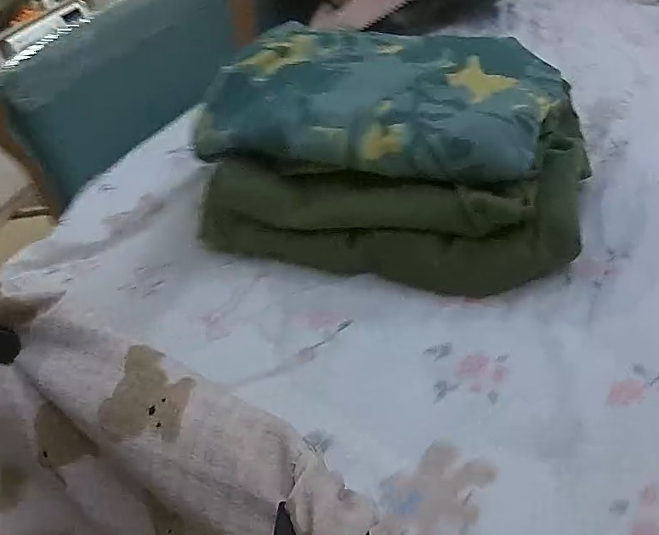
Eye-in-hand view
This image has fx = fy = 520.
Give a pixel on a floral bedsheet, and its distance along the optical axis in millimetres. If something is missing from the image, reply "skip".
x=640, y=296, 279 millimeters
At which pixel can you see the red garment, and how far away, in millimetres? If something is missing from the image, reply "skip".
skip
